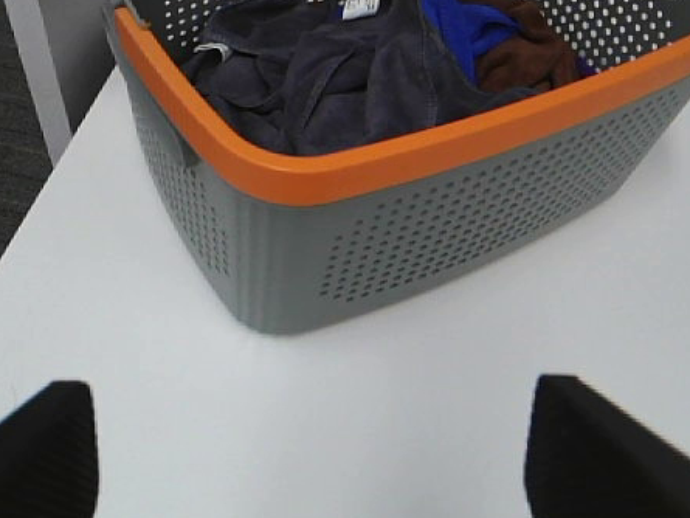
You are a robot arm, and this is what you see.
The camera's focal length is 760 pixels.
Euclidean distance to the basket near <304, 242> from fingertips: 0.270 m
